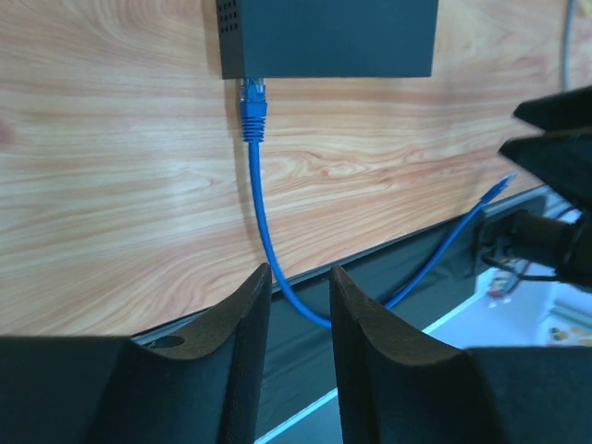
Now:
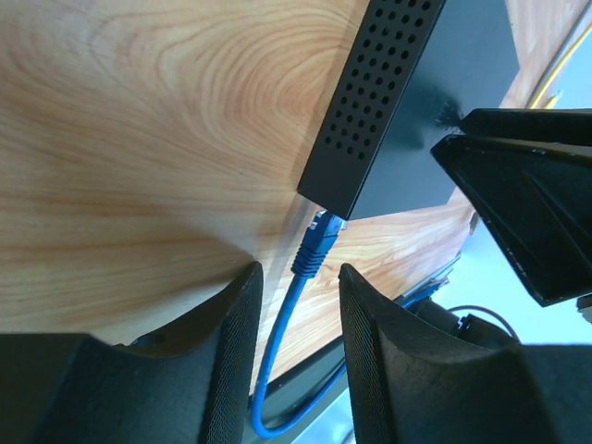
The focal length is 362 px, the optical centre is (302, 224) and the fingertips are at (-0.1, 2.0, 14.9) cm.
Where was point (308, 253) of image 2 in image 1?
[245, 121]
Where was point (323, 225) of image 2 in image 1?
[245, 94]
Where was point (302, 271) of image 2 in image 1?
[246, 136]
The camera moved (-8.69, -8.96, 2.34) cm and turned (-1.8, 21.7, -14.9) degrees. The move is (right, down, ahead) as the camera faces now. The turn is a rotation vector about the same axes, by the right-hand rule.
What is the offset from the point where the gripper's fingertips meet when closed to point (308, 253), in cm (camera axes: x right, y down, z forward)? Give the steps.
In image 1: (245, 121)
Lens distortion: small
With the camera's turn undone = (245, 121) rotated by (1.8, -21.7, 14.9) degrees = (124, 62)
Shift in y = 62 - 253 = -191 px
Pixels from centre = 62 - 224 = -162 px
Depth = (focal length * move down - pixels from centre * move ahead) / shift = (362 * (-8.96) - (-162) * 2.34) / (-191) = (-3243.52 - (-379.08)) / (-191) = -2864.44 / (-191) = 15.0 cm
Right of the camera = (x - centre x) * depth / focal length = (308 - 302) * 15.0 / 362 = 0.2 cm
Down from the camera = (y - centre y) * depth / focal length = (253 - 224) * 15.0 / 362 = 1.2 cm
From the fingertips = (right, down, depth) - fingertips = (0.2, 1.2, 15.0) - (-0.1, 2.0, 14.9) = (0.3, -0.8, 0.1) cm
If I closed now, would that point be between the fingertips? maybe
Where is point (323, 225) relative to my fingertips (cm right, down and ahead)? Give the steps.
In image 1: (245, 94)
Lens distortion: small
With the camera's turn undone = (245, 94) rotated by (1.8, -21.7, 14.9) degrees = (133, 32)
Shift in y = 32 - 225 = -193 px
Pixels from centre = 32 - 224 = -192 px
Depth = (focal length * move down - pixels from centre * move ahead) / shift = (362 * (-8.96) - (-192) * 2.34) / (-193) = (-3243.52 - (-449.28)) / (-193) = -2794.24 / (-193) = 14.5 cm
Right of the camera = (x - centre x) * depth / focal length = (323 - 302) * 14.5 / 362 = 0.8 cm
Down from the camera = (y - centre y) * depth / focal length = (225 - 224) * 14.5 / 362 = 0.0 cm
From the fingertips = (right, down, depth) - fingertips = (0.8, 0.0, 14.5) - (-0.1, 2.0, 14.9) = (0.9, -2.0, -0.4) cm
If I closed now, would that point be between the fingertips? maybe
